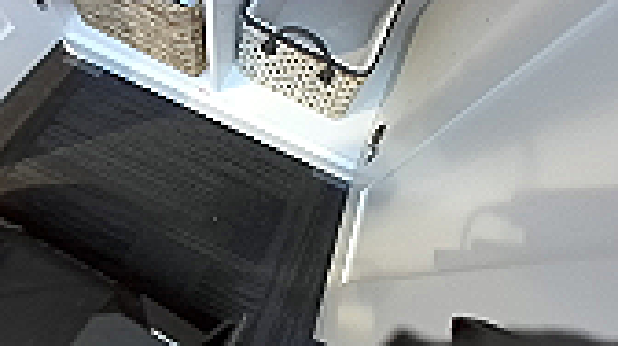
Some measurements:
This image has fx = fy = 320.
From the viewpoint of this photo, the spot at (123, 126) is 80 cm away.
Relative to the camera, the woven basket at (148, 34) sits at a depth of 70 cm.
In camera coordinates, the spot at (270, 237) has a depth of 79 cm.
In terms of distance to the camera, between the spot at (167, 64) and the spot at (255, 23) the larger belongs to the spot at (167, 64).
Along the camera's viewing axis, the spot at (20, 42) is 69 cm out.
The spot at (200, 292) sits 72 cm from the camera.
